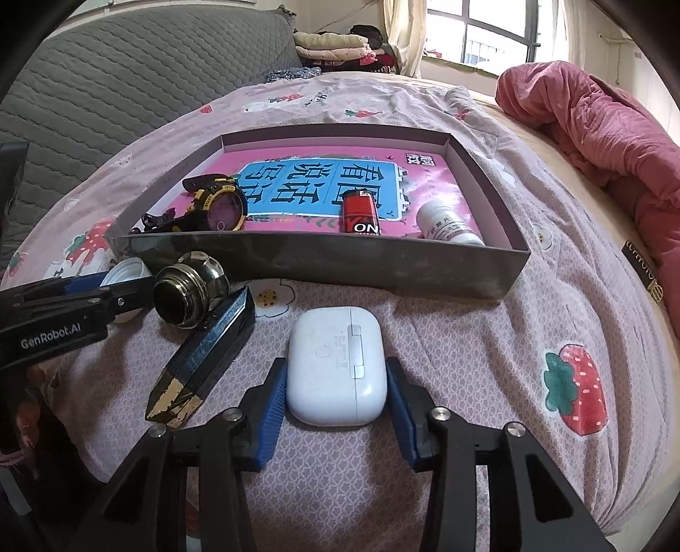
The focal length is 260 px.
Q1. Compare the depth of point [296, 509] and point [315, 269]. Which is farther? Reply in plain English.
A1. Point [315, 269] is further.

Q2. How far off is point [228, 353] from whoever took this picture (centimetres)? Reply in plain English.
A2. Close to 12.2 centimetres.

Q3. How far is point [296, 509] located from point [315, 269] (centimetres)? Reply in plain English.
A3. The distance is about 11.9 centimetres.

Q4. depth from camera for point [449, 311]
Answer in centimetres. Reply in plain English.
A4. Approximately 13.9 centimetres.

